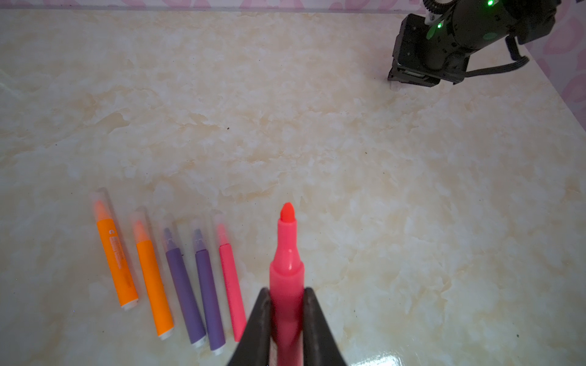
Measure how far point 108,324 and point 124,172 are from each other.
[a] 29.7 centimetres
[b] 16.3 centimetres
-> b
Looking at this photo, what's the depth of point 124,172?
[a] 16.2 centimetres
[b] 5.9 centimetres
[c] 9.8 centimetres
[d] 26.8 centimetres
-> d
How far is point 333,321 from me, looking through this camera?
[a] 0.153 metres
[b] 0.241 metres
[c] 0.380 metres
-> b
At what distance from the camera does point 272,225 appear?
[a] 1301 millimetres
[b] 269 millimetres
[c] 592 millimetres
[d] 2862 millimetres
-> b
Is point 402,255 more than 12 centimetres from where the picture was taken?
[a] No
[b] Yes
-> b
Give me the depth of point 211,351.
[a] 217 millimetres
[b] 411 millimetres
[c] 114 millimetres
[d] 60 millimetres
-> a
